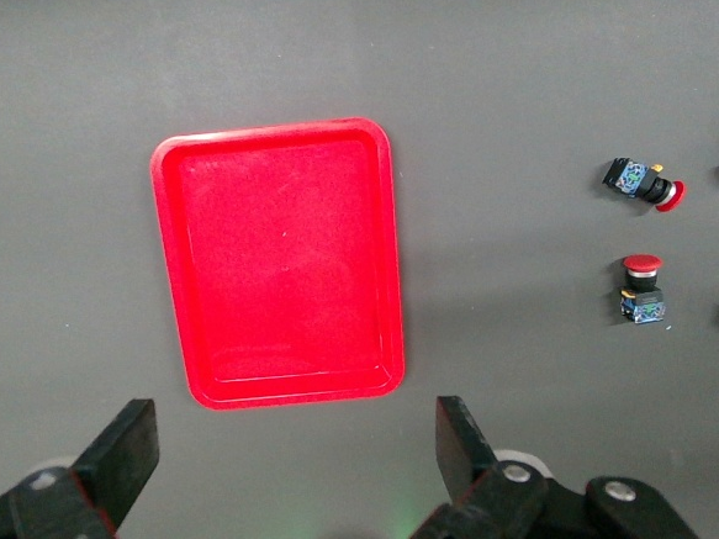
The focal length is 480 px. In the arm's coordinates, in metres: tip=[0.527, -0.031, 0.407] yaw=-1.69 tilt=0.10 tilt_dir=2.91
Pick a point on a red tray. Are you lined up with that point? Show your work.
Red tray: pixel (276, 215)
Going straight down, the gripper lands at: (323, 236)
Gap right in the image ~ -0.054 m
Gap up in the image ~ 0.027 m
Image right, in the arm's axes = (cos(yaw), sin(yaw)) = (cos(-1.69), sin(-1.69)) = (-0.119, -0.993)
Image up, in the arm's axes = (-sin(yaw), cos(yaw)) = (0.993, -0.119)
Move = gap right * image right + gap up * image up = -0.054 * (-0.119, -0.993) + 0.027 * (0.993, -0.119) = (0.033, 0.050) m
Goal = tip + move = (0.527, -0.031) + (0.033, 0.050) = (0.560, 0.019) m
Length of the move = sqrt(0.033**2 + 0.050**2) = 0.060 m
Lined up (within 0.02 m)? 0.060 >= 0.02, so no
